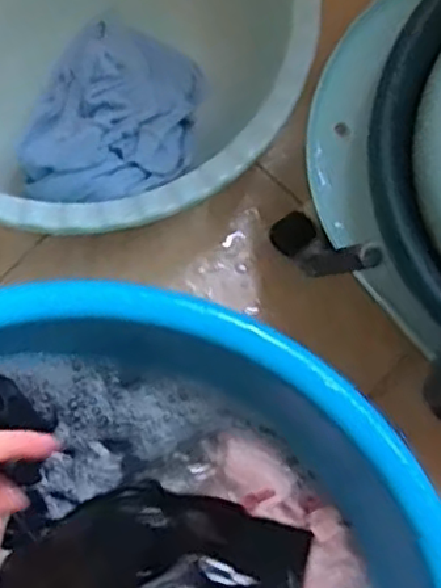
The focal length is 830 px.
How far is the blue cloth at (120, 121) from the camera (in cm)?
70.2
